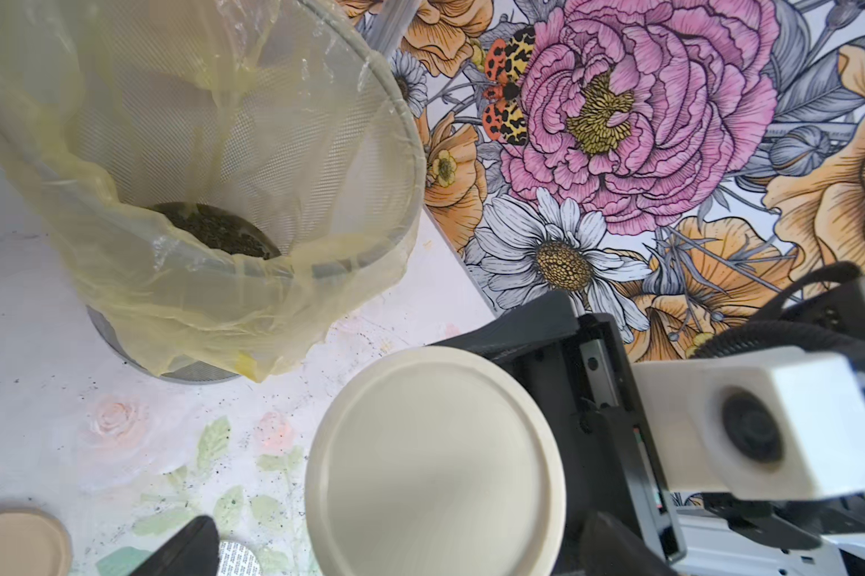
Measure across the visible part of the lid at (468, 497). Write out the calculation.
Actual size ≈ 7.4 cm
Opposite edges: (306, 497), (564, 497)
Size in the image = 564 − 306 = 258 px
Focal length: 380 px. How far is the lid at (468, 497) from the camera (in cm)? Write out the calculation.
Distance = focal length × actual size / size in the image = 380 × 7.4 / 258 = 10.9 cm
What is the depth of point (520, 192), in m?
0.684
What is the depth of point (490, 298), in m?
0.809
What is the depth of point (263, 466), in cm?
41.1
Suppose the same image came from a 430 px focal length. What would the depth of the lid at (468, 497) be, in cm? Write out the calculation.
Distance = focal length × actual size / size in the image = 430 × 7.4 / 258 = 12.3 cm
